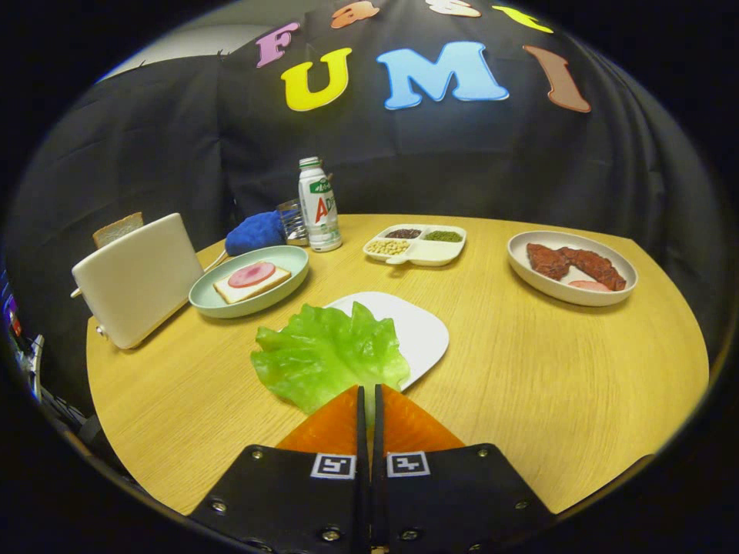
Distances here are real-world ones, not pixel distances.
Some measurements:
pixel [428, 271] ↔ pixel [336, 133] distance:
705 mm
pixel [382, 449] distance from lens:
72 mm
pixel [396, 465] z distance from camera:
58 mm
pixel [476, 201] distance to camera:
546 mm
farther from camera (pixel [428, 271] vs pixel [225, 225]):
Pixel [225, 225]
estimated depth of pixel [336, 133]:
729 mm
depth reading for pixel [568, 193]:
387 mm
